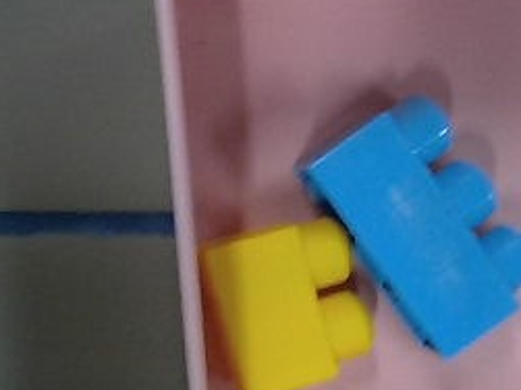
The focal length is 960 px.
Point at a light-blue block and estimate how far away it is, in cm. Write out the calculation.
Position in the image: (412, 216)
Endpoints: (361, 129), (497, 322)
Apparent size = √((497 − 361)² + (322 − 129)²) = 236 px
Actual size ≈ 9.4 cm
Distance = focal length × actual size / apparent size = 960 × 9.4 / 236 = 38.2 cm
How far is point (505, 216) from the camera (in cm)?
41.2
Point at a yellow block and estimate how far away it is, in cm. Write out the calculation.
Position in the image: (287, 330)
Endpoints: (265, 230), (316, 382)
Apparent size = √((316 − 265)² + (382 − 230)²) = 160 px
Actual size ≈ 6.3 cm
Distance = focal length × actual size / apparent size = 960 × 6.3 / 160 = 37.8 cm
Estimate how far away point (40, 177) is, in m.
0.391
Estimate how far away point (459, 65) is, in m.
0.404
